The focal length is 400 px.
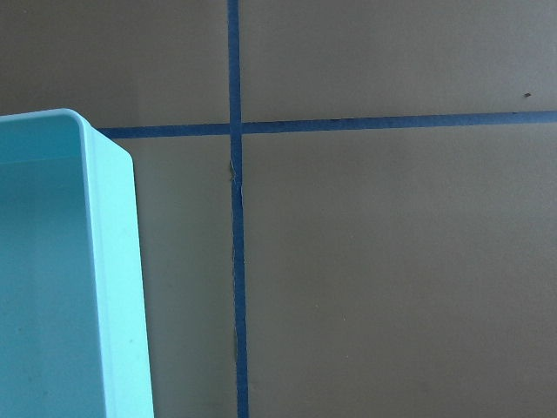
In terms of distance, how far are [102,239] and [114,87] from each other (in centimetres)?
16.4

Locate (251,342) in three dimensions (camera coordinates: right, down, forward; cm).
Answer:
(-2.5, 12.0, 35.9)

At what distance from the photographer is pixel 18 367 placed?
0.361 m

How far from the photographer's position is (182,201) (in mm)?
363

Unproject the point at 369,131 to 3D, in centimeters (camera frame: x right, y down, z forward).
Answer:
(8.0, -6.9, 36.0)

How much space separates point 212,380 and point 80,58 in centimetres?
31.6

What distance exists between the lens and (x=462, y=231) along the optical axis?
35.5 centimetres

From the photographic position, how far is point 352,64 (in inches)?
14.24

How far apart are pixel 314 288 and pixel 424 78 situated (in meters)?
0.211

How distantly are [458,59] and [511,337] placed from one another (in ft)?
0.820

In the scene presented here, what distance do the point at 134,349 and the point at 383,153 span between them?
10.48 inches

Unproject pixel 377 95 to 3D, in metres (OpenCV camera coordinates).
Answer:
(0.087, -0.101, 0.361)

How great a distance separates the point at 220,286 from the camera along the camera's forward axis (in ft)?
1.183

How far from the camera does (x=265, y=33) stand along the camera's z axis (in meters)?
0.365

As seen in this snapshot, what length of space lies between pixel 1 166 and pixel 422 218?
384 millimetres

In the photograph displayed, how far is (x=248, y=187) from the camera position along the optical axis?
36.2cm

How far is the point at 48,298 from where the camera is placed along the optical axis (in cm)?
36.2

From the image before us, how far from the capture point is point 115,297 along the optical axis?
0.289 m
